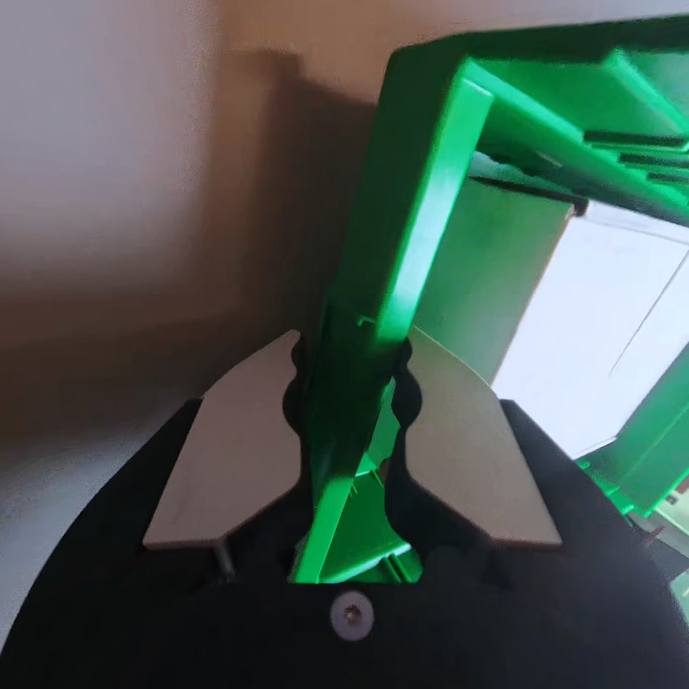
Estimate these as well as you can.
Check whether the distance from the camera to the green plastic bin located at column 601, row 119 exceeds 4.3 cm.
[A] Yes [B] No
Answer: [A] Yes
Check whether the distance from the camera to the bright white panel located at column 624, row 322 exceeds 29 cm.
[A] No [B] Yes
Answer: [A] No
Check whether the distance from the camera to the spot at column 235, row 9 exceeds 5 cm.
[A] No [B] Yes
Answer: [B] Yes
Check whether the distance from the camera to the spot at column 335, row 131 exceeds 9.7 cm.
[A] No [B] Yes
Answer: [B] Yes
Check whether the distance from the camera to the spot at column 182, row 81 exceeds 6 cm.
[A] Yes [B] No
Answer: [A] Yes
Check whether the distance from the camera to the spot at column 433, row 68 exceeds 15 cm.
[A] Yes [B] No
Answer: [B] No
